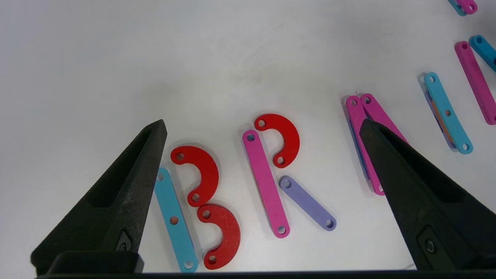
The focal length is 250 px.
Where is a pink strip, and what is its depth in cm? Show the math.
Position in the image: (257, 158)
Endpoints: (248, 130), (283, 237)
Apparent size = sqrt((283 - 248)^2 + (237 - 130)^2) = 113 px
Actual size ≈ 13.1 cm
Depth = focal length * actual size / apparent size = 250 * 13.1 / 113 = 29.0 cm
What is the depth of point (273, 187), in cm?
29.4
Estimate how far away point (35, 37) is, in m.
0.29
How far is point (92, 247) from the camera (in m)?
0.06
